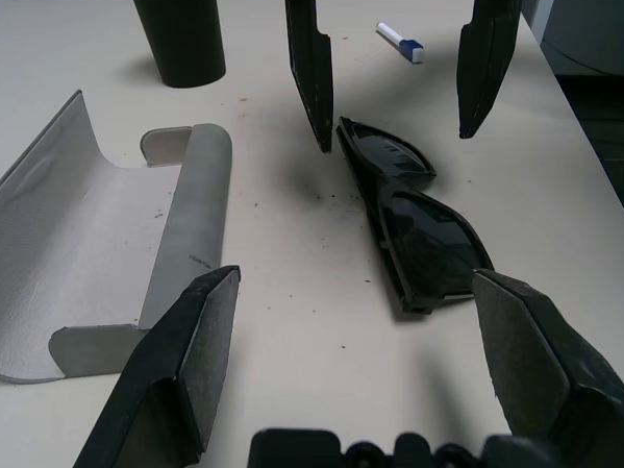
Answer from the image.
[request] I'd like the distance from the camera to point x=165, y=54. I need it in inches.
[reply] About 13.6 inches
[request] Tell me the distance from the viewpoint to point x=353, y=222. I need it in inches.
[reply] About 8.5 inches
[request] Find the depth of point x=353, y=218. I need it in inches.
[reply] About 8.6 inches
[request] Which one's further back, point x=424, y=151 or point x=619, y=354?
[reply] Point x=424, y=151
